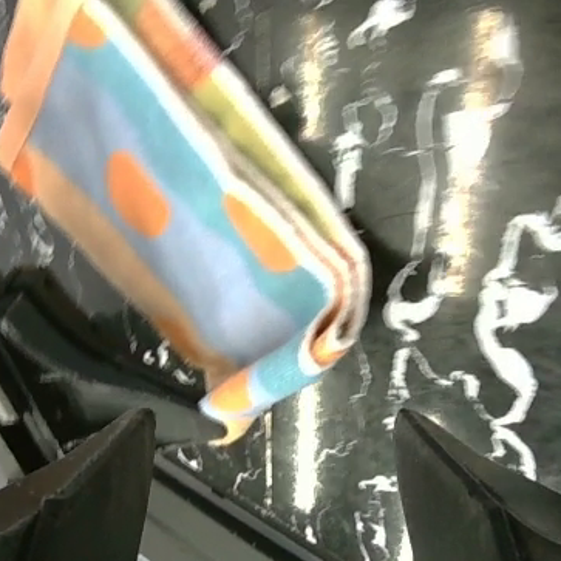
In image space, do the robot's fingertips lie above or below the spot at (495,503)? The robot's fingertips appear above the spot at (495,503) in the photo.
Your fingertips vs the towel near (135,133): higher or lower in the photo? In the photo, the fingertips appear lower than the towel near (135,133).
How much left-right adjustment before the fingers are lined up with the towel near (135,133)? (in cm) Something like 6.4 cm left.
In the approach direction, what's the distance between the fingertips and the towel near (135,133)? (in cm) Approx. 17.2 cm.
